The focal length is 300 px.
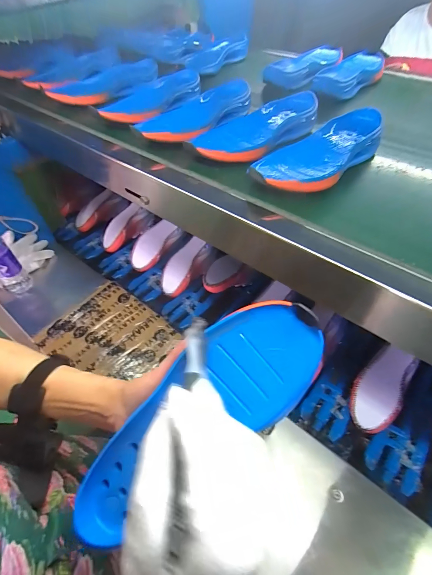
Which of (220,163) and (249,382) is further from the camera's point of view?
(220,163)

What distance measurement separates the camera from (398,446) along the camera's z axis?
1.893ft

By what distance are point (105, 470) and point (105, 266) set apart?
0.706 m

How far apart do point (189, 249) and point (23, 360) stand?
0.539 metres

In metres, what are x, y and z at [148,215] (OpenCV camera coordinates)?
(-0.221, -0.236, 0.972)

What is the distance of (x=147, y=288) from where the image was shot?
844 millimetres

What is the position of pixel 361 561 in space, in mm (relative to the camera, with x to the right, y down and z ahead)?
(226, 426, 458)

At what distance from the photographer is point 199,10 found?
87.7cm

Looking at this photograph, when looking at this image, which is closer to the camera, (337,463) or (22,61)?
(337,463)

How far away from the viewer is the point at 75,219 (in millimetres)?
998

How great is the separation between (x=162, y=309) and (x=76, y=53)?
0.694 meters

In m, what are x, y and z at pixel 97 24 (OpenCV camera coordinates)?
(-0.342, -0.764, 0.856)

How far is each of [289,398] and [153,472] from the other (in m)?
0.125

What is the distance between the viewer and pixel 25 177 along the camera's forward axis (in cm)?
81.9

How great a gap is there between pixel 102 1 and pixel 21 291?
2.646ft

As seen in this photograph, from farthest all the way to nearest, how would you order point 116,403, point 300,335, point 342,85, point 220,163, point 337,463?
point 342,85
point 337,463
point 220,163
point 116,403
point 300,335

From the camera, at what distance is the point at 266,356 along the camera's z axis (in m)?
0.266

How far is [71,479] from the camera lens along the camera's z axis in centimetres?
36.4

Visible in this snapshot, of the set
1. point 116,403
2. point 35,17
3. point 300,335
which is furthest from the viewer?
point 35,17

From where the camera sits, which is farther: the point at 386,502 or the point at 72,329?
the point at 72,329

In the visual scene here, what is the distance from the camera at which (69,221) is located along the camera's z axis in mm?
1037

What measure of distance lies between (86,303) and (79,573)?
58.4 cm

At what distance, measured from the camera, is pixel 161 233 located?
87.8 cm
